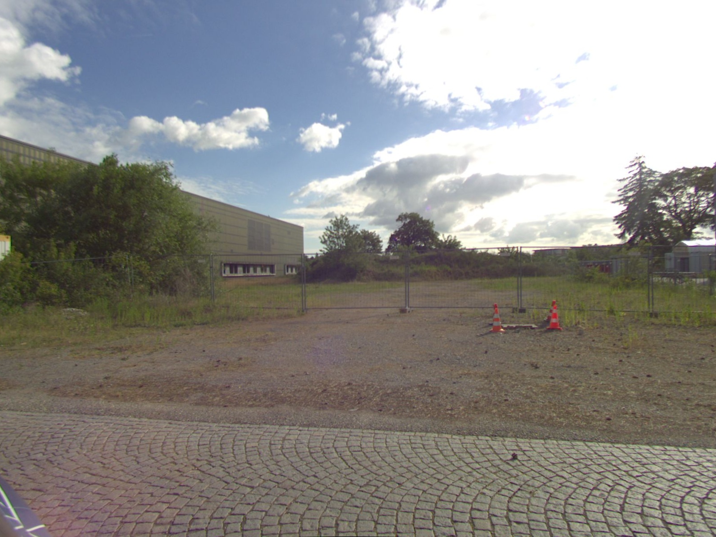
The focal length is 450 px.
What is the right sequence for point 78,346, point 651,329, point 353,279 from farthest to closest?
point 353,279 → point 651,329 → point 78,346

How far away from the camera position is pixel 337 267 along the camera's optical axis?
54.0 meters

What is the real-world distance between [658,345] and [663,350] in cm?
42

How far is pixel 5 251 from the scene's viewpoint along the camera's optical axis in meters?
14.4

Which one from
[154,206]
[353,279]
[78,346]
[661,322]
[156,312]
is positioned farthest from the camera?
[353,279]

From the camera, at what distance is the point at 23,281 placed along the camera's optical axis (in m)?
15.7

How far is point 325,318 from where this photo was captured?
13.5 metres

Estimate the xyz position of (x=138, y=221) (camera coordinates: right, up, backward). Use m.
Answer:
(-9.48, 1.95, -19.10)

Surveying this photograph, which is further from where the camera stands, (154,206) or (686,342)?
(154,206)

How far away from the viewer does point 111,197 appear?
18603 millimetres

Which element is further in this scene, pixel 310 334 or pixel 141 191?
pixel 141 191

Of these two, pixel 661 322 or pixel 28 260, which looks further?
pixel 28 260

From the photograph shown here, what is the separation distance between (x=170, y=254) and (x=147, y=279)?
5.67 ft

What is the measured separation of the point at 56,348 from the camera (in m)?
8.80

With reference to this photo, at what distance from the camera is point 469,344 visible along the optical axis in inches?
340

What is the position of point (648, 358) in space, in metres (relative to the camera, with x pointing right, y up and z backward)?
(4.58, -1.37, -7.10)

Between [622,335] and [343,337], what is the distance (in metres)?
5.74

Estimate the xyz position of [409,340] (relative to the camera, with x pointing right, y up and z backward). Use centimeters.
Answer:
(105, -144, -920)

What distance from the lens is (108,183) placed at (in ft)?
62.4

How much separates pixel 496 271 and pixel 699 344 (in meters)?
61.3

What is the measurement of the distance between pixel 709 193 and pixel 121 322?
91513 mm

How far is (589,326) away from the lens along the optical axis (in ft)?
33.5

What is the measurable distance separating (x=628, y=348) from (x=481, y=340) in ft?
8.11
